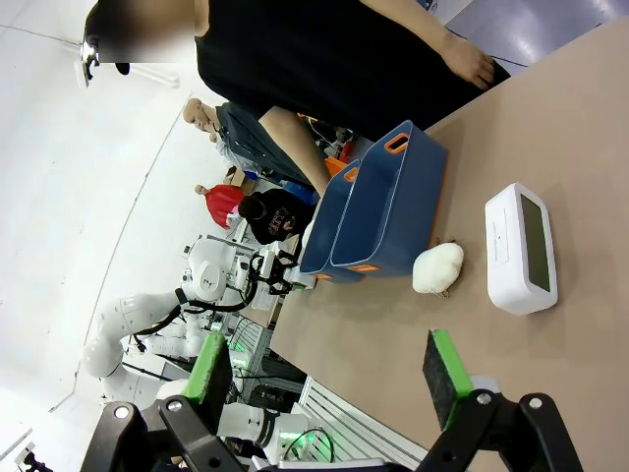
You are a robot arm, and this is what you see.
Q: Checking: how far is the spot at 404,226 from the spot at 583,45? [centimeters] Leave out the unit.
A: 40.8
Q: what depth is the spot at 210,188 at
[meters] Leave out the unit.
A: 4.956
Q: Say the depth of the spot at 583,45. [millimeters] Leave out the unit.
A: 349
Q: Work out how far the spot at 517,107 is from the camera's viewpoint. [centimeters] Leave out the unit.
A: 46.9
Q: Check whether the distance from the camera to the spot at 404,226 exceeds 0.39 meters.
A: yes
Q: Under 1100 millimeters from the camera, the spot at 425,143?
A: yes
